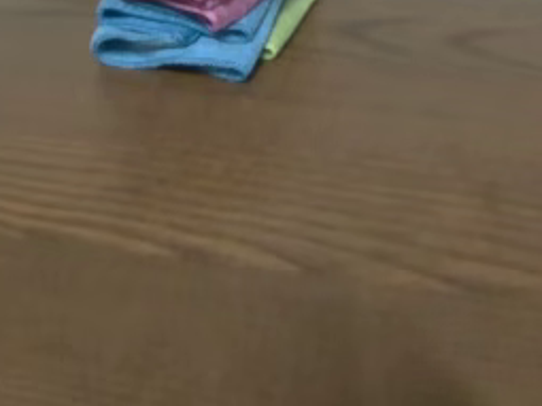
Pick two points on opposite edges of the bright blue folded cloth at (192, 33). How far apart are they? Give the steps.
Real span ≈ 12.3 cm
Edge pixels: (91, 40), (272, 29)
Apparent span = sqrt((272 - 91)^2 + (40 - 29)^2) = 181 px
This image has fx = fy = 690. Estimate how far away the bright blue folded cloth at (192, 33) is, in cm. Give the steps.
Depth = focal length * real span / apparent span = 690 * 12.3 / 181 = 46.9 cm
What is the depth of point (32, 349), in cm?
28.7
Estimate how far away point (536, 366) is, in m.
0.287
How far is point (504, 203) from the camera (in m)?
0.372
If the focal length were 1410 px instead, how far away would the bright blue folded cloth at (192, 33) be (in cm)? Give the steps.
Depth = focal length * real span / apparent span = 1410 * 12.3 / 181 = 95.8 cm
